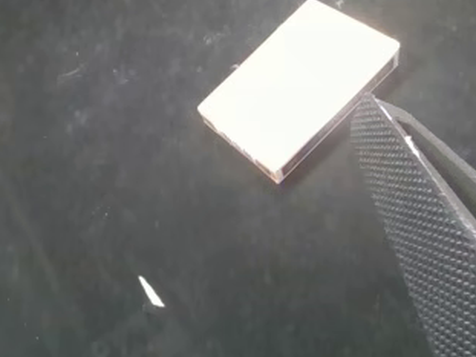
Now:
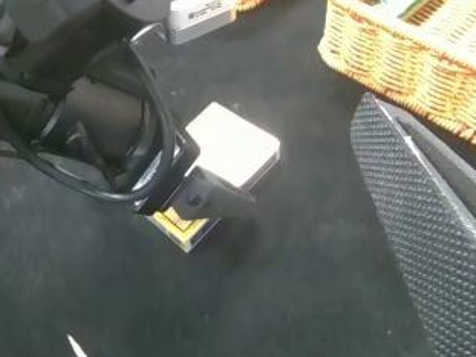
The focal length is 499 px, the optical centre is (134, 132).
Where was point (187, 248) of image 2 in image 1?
[278, 179]
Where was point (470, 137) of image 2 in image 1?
out of view
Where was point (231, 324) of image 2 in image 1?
[335, 269]
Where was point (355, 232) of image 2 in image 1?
out of view
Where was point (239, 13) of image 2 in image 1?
out of view
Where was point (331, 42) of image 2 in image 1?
out of view
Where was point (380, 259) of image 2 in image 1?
out of view
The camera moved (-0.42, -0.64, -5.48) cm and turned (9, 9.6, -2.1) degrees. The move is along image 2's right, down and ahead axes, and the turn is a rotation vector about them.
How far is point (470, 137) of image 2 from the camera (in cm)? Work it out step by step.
In image 1: out of view, so can't triangulate
Depth ≈ 32.2 cm
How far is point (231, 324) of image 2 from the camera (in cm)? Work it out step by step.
In image 1: (335, 269)
Lens distortion: small
With the camera's turn undone = (335, 269) rotated by (-9, -9.6, 2.1) degrees = (245, 354)
Disparity in y = 354 − 324 = 30 px
Pixels from centre = 354 − 132 = 222 px
Depth = (focal length × move down − pixels from centre × move ahead) / disparity = (499 × (-0.64) − 222 × (-5.48)) / 30 = (-319.36 − (-1216.56)) / 30 = 897.2 / 30 = 29.9 cm
